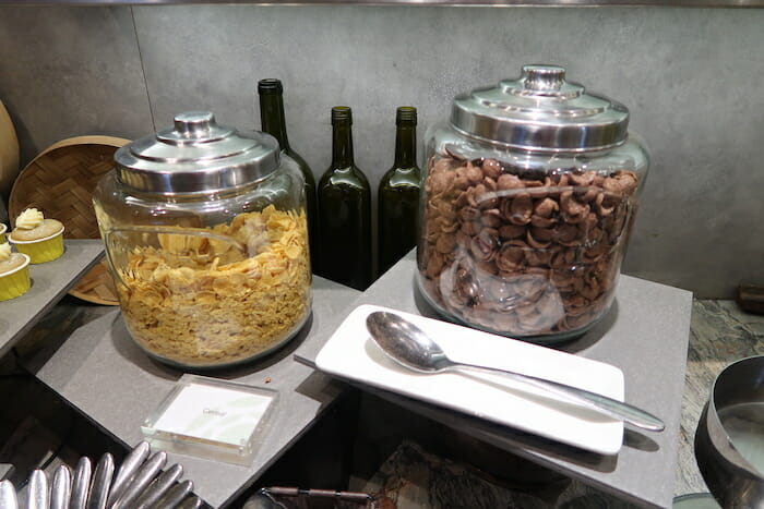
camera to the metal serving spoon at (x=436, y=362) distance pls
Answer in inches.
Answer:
It's about 22.5 in away.
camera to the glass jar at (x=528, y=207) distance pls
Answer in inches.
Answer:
It's about 21.7 in away.
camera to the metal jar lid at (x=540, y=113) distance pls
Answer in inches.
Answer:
It's about 21.7 in away.
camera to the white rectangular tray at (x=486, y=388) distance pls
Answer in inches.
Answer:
It's about 21.9 in away.
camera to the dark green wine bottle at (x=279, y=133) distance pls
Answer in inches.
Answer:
It's about 31.2 in away.
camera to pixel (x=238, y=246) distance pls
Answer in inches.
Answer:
It's about 23.6 in away.
